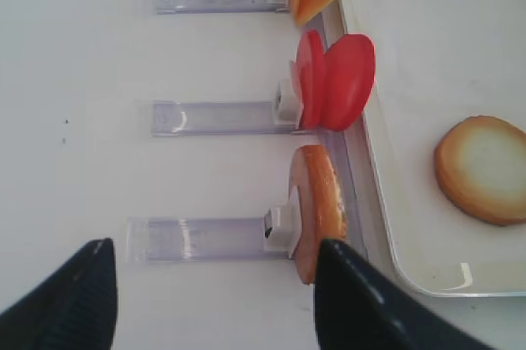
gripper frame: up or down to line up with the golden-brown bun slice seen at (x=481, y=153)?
down
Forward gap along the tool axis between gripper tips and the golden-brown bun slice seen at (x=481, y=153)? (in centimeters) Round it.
27 centimetres
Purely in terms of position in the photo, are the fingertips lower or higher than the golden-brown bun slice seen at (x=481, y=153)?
lower
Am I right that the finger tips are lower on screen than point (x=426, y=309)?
no
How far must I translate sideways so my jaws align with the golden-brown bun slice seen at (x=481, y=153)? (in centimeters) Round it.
right 22 centimetres
